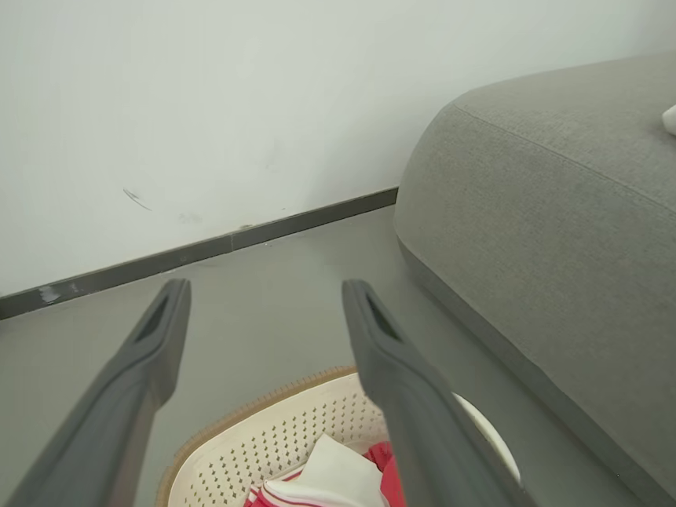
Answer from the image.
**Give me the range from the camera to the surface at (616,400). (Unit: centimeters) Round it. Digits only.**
42

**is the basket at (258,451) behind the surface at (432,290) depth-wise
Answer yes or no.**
no

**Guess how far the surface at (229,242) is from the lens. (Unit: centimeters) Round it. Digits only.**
80

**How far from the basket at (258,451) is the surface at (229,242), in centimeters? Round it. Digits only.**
48

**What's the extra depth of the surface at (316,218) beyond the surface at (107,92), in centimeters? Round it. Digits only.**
36

